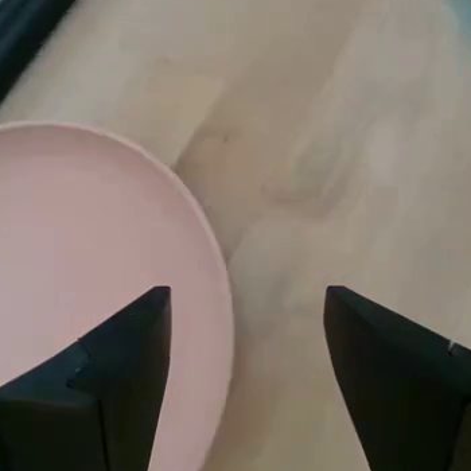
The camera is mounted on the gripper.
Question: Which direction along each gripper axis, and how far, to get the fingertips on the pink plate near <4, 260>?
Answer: Left by 4.3 inches / down by 1.1 inches / forward by 3.8 inches.

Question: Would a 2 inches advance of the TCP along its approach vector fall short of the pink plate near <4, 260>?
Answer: Yep.

